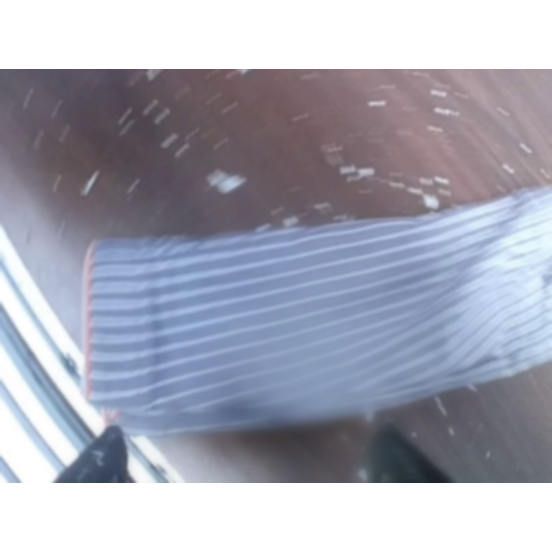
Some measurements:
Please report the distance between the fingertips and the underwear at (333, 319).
approx. 9.7 cm

